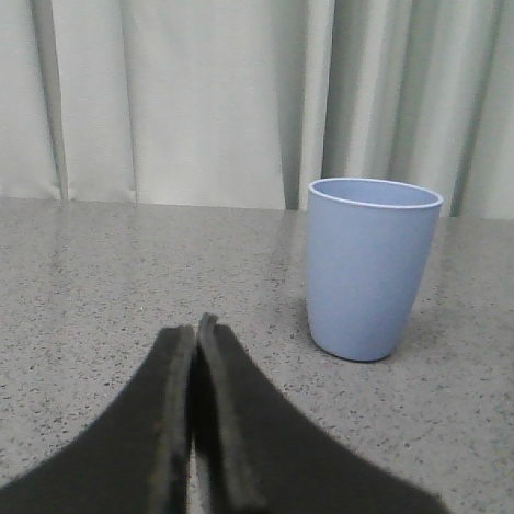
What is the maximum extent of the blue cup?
12.0 centimeters
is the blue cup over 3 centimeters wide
yes
